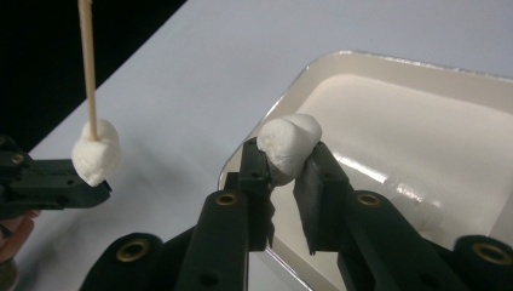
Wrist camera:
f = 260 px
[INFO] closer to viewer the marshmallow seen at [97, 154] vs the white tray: The marshmallow
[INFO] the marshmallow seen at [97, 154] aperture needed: 3cm
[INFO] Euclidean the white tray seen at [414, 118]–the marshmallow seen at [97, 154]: 18cm
